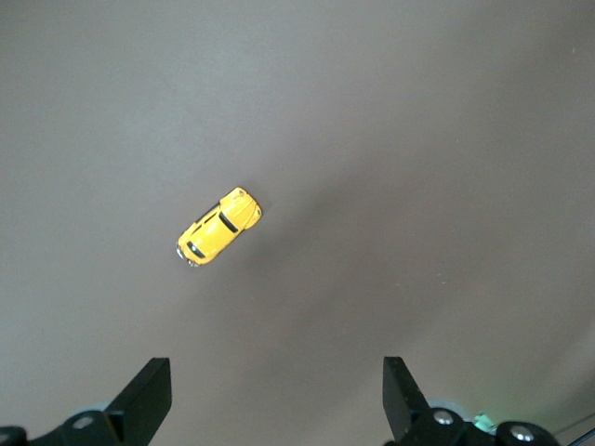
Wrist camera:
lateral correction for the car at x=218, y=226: left
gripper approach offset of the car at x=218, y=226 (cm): 25.7
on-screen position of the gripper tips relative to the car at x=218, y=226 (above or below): below
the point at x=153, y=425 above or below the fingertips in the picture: below
